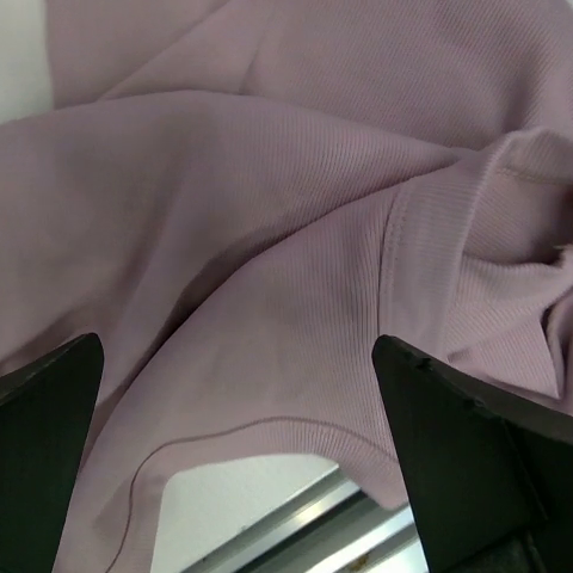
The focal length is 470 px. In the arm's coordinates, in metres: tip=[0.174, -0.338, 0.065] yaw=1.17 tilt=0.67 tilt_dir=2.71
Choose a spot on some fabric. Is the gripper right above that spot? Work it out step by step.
Fabric: at (258, 215)
Where the gripper would land: (241, 333)
Gap right in the picture ≈ 0.005 m
Gap up in the picture ≈ 0.042 m
Picture right, in the arm's axes = (cos(yaw), sin(yaw)) = (cos(1.17), sin(1.17)) = (0.390, 0.921)
Picture up, in the arm's axes = (-sin(yaw), cos(yaw)) = (-0.921, 0.390)
Move = gap right * picture right + gap up * picture up = 0.005 * (0.390, 0.921) + 0.042 * (-0.921, 0.390) = (-0.037, 0.021) m
Goal = tip + move = (0.174, -0.338) + (-0.037, 0.021) = (0.137, -0.317) m
Distance to move = sqrt((-0.037)^2 + 0.021^2) = 0.043 m
Lined up (within 0.02 m)? 0.043 >= 0.02, so no
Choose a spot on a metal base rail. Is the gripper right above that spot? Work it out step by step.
Metal base rail: at (342, 525)
Where the gripper would land: (241, 333)
Gap right in the picture ≈ 0.052 m
Gap up in the picture ≈ -0.112 m
Picture right, in the arm's axes = (cos(yaw), sin(yaw)) = (cos(1.17), sin(1.17)) = (0.390, 0.921)
Picture up, in the arm's axes = (-sin(yaw), cos(yaw)) = (-0.921, 0.390)
Move = gap right * picture right + gap up * picture up = 0.052 * (0.390, 0.921) + (-0.112) * (-0.921, 0.390) = (0.123, 0.004) m
Goal = tip + move = (0.174, -0.338) + (0.123, 0.004) = (0.297, -0.334) m
Distance to move = sqrt(0.123^2 + 0.004^2) = 0.123 m
Lined up (within 0.02 m)? 0.123 >= 0.02, so no
